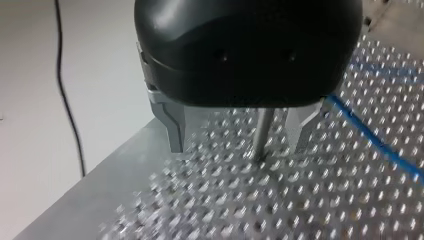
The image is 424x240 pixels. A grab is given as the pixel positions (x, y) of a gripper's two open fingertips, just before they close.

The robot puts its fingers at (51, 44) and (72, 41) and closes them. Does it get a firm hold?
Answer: Yes

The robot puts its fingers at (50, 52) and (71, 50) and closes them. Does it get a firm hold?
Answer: Yes

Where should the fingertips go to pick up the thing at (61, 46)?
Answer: [[49, 56], [72, 52]]

